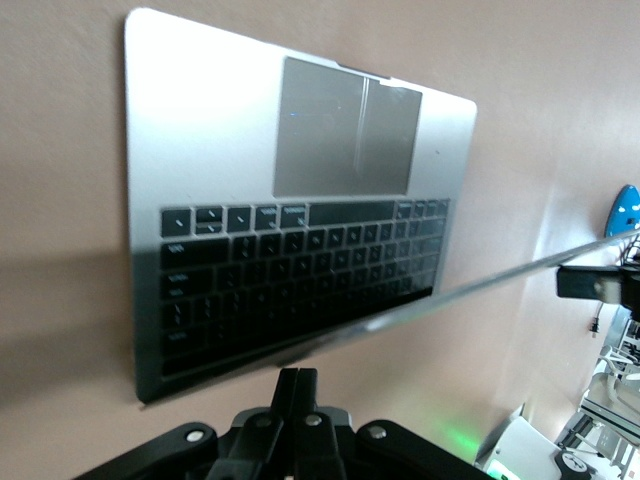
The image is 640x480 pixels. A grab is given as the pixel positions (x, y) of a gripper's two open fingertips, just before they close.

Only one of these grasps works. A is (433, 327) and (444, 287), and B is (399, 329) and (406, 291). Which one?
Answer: B

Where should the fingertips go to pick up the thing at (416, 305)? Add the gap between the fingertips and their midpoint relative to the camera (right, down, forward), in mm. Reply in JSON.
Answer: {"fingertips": [[386, 332], [392, 296]], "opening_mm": 38, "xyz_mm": [62, 67, 365]}

